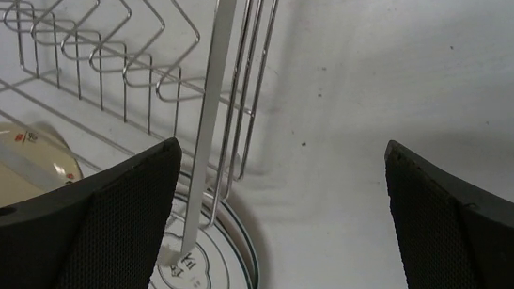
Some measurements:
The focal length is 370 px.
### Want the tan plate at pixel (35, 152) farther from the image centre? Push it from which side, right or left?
right

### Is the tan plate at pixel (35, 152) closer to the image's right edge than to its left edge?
no

